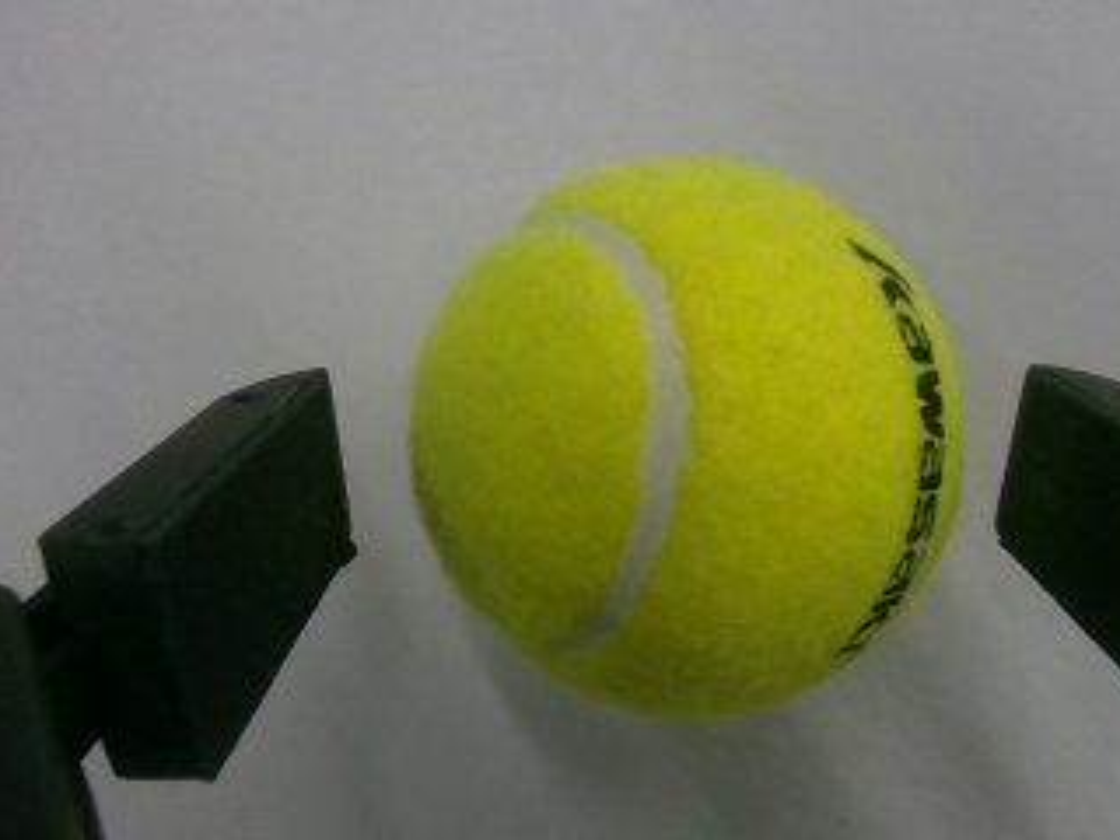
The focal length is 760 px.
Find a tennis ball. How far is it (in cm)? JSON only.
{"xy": [687, 453], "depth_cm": 6.8}
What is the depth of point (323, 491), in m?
0.09
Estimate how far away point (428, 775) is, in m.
0.12
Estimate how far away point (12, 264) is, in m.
0.14
